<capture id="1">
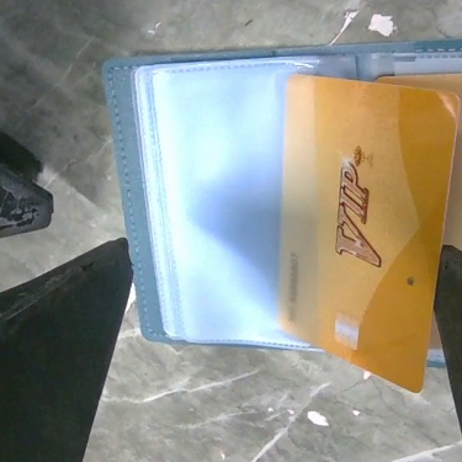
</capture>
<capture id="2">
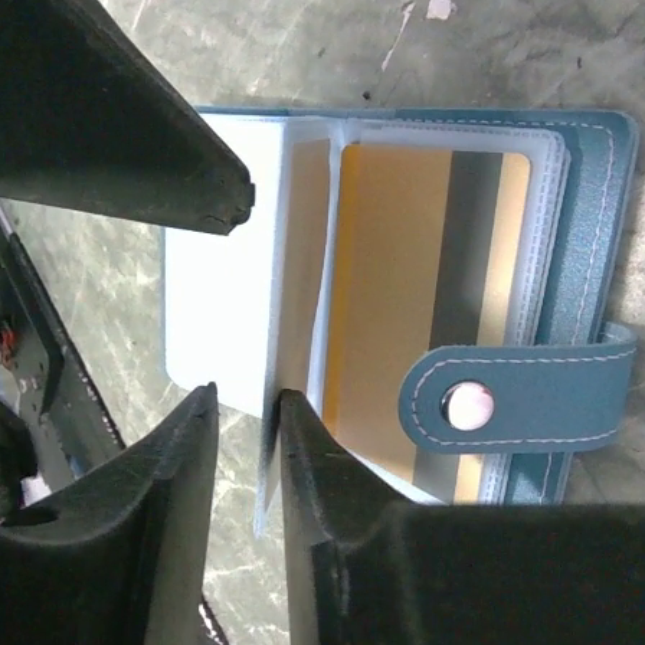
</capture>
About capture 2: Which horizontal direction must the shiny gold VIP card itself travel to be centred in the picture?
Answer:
left
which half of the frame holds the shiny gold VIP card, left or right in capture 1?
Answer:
right
